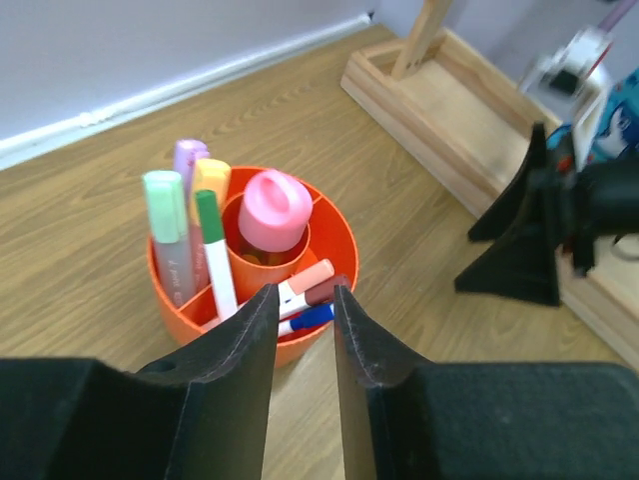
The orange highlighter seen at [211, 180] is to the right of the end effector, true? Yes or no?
no
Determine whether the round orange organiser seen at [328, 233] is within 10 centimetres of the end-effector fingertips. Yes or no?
no
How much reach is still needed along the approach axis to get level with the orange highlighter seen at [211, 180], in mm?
114
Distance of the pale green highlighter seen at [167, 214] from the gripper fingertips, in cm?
13.7
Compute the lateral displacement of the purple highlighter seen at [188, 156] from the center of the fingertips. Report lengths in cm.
8.3 left
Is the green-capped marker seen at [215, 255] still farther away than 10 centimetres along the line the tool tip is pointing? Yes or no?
no
